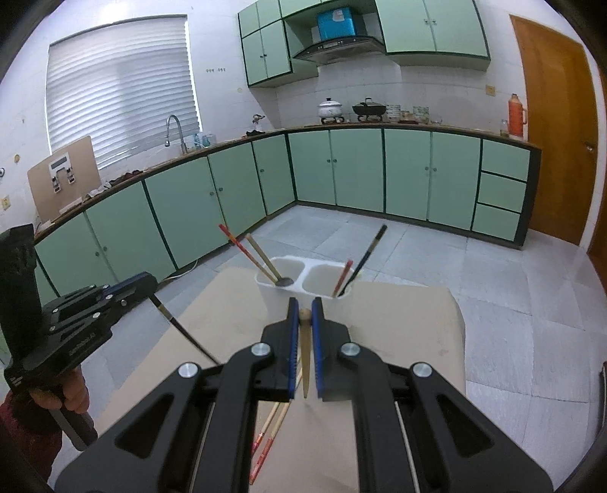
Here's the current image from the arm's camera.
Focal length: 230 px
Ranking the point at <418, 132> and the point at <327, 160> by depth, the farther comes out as the point at <327, 160>.
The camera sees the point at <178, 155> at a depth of 6 ft.
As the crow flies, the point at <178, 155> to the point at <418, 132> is 6 ft.
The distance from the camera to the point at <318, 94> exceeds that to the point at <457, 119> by 2 ft.
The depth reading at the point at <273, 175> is 7 ft.
